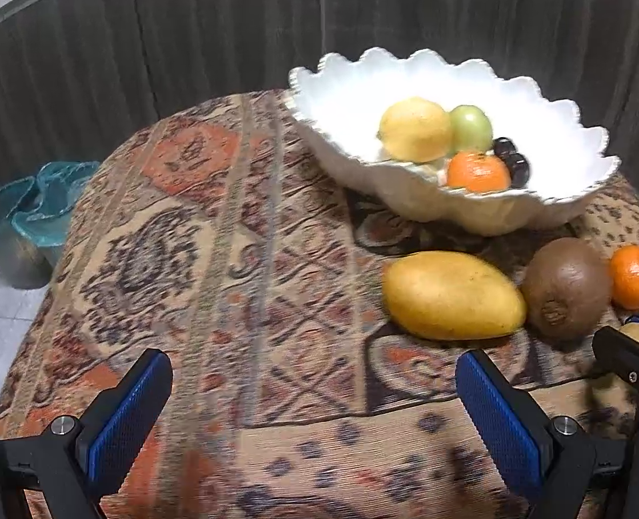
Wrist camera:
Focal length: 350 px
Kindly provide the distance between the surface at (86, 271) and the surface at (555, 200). 29.6 cm
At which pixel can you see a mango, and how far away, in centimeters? (452, 296), 15.5 cm
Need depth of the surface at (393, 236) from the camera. 22.8 cm
